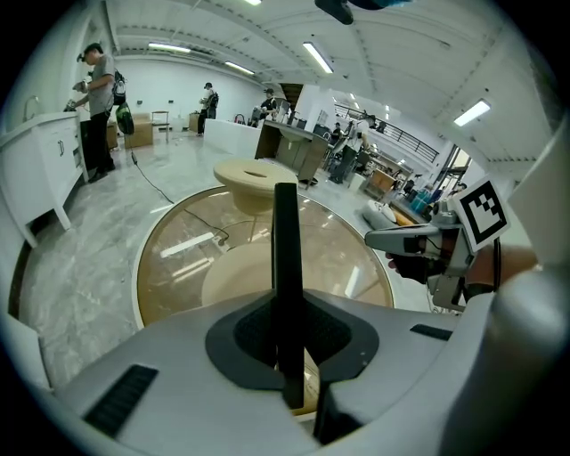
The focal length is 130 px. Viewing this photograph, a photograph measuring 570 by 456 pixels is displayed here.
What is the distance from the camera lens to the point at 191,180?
4.079 feet

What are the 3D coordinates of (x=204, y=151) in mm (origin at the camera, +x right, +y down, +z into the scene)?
(-1532, -1370, 2123)

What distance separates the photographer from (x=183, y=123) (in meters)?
3.452

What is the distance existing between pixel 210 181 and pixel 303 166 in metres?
1.070

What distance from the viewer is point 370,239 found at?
7.41 inches

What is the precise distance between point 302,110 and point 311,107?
391 mm

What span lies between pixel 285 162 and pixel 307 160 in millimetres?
650

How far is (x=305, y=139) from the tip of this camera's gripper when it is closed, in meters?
1.824

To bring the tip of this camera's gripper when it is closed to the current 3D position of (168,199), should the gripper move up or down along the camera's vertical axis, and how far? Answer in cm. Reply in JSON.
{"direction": "up", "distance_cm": 27.1}

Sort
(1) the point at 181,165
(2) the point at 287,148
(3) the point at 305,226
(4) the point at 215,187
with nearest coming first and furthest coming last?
(4) the point at 215,187 < (3) the point at 305,226 < (1) the point at 181,165 < (2) the point at 287,148

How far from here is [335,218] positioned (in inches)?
20.57

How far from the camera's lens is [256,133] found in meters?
2.479

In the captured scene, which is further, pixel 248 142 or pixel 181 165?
pixel 248 142

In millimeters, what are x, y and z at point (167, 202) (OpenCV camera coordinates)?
(-965, -181, 886)

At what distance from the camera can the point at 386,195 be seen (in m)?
3.581

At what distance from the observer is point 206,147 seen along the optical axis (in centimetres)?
238.4

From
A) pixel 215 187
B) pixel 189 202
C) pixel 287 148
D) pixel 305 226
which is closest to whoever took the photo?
pixel 189 202

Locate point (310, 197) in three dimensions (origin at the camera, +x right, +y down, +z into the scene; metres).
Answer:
(0.344, -0.389, 1.869)

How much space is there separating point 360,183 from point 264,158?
99.58 inches

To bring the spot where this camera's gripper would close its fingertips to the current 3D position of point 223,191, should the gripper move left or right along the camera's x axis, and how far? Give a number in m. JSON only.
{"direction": "left", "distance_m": 0.215}

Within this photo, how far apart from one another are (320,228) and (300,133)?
4.354 ft

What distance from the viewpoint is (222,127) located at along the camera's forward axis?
2330 millimetres

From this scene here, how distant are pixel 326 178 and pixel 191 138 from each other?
147.76 inches

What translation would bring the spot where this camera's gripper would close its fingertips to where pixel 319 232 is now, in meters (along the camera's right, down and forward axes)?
(0.124, -0.021, 0.414)

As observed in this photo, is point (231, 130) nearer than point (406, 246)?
No

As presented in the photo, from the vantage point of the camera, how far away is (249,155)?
2686 mm

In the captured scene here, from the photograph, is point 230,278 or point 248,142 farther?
point 248,142
